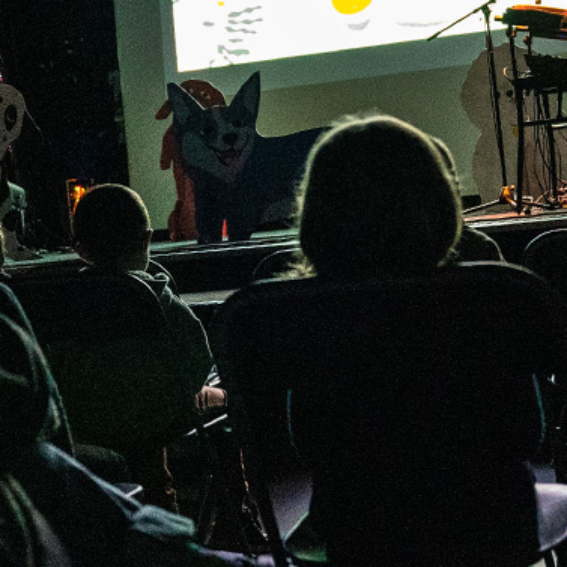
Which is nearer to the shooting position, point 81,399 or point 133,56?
point 81,399

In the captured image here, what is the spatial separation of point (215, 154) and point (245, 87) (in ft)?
1.19

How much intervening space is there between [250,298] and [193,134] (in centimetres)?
381

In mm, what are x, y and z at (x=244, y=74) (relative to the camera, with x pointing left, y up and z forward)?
(271, 1452, 7370)

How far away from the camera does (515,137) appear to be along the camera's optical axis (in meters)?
7.01

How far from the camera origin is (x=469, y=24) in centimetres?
689

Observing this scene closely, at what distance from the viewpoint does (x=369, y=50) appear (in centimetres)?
704

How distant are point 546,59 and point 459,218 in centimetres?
406

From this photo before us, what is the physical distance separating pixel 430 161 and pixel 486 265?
10.6 inches

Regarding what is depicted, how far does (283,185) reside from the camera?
532 centimetres

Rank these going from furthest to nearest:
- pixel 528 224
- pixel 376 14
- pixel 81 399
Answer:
pixel 376 14 → pixel 528 224 → pixel 81 399

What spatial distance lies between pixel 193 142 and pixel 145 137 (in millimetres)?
2590

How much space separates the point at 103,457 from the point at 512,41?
163 inches

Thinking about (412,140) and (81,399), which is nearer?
(412,140)

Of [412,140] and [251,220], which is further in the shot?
[251,220]

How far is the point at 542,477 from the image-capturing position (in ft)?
11.8

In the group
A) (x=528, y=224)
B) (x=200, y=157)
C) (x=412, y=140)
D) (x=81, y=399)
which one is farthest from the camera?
(x=200, y=157)

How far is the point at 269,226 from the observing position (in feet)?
19.7

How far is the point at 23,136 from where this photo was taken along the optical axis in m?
6.61

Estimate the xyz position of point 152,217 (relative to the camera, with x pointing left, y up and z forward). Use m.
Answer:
(0.94, 0.48, 7.71)

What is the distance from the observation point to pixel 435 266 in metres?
1.52

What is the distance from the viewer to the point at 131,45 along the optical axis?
25.5 ft

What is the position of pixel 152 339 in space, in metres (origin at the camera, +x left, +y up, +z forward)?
(0.25, -0.11, 2.04)
